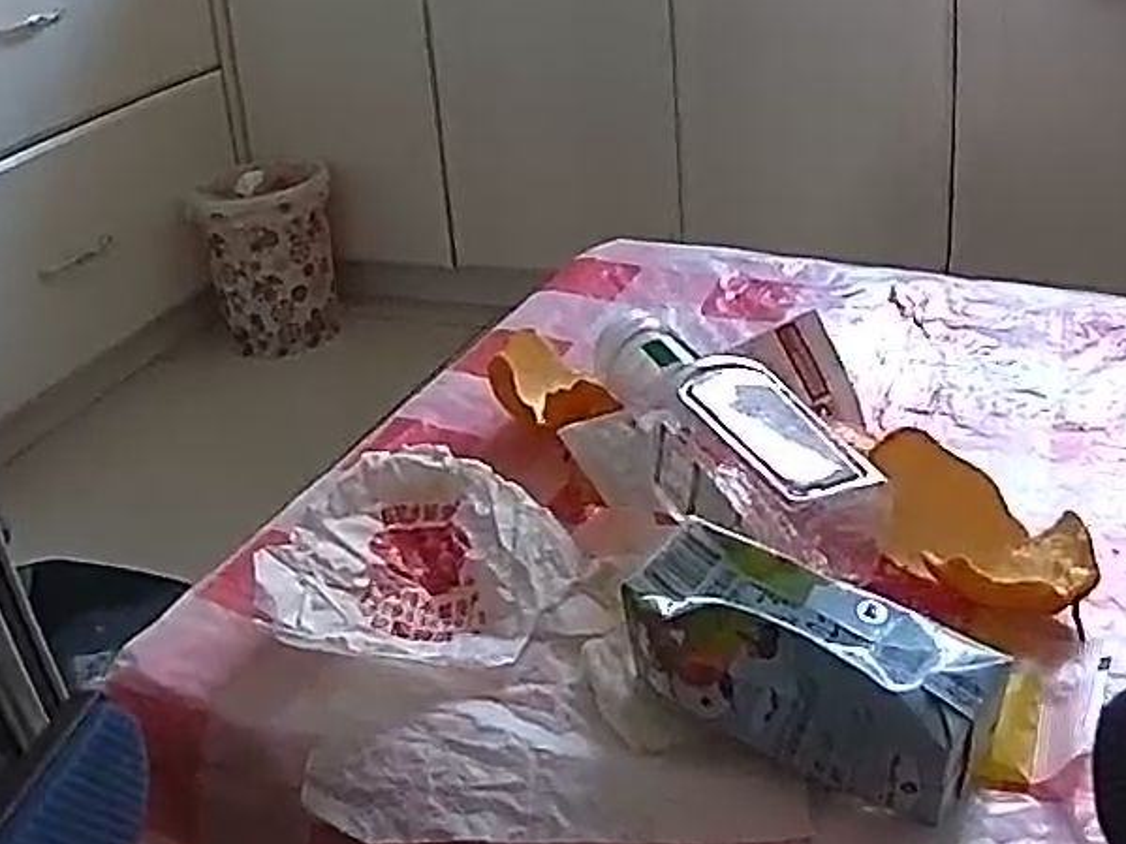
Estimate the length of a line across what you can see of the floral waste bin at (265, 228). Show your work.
True size ~ 18.9 cm
Edge pixels: (210, 265), (334, 254)
Size in pixels = sqrt((334 - 210)**2 + (265 - 254)**2) = 124 px
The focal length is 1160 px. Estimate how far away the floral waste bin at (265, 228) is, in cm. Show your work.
Depth = focal length * true size / size in pixels = 1160 * 18.9 / 124 = 176.8 cm
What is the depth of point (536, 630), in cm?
42.9
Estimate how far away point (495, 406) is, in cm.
61.0
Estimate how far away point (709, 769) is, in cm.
36.5
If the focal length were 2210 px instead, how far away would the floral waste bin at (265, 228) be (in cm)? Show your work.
Depth = focal length * true size / size in pixels = 2210 * 18.9 / 124 = 336.8 cm
